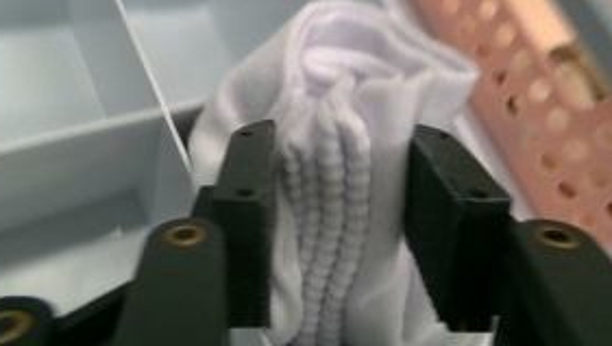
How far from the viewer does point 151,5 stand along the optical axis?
185 millimetres

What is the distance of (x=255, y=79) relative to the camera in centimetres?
10.5

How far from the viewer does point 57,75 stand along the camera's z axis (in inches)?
6.24

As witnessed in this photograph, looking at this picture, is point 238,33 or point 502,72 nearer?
point 238,33

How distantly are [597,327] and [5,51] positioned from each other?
0.581ft

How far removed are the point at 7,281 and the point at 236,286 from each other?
0.302 feet

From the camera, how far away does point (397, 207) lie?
9.7 centimetres

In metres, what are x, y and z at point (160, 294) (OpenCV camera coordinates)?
(-0.018, 0.015, 0.057)

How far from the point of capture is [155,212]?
0.145 meters

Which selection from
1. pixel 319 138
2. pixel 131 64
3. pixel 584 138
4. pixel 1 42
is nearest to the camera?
pixel 319 138

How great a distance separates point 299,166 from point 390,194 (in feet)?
0.063

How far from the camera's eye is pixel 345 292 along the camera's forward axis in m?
0.099

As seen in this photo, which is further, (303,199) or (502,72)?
(502,72)

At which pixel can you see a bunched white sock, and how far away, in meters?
(343,177), 0.095 meters

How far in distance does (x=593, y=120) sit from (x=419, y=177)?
0.144 m

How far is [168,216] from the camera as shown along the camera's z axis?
13.4 centimetres

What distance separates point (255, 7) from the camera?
170 millimetres

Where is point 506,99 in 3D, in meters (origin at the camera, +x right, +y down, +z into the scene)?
(0.096, -0.035, 0.227)
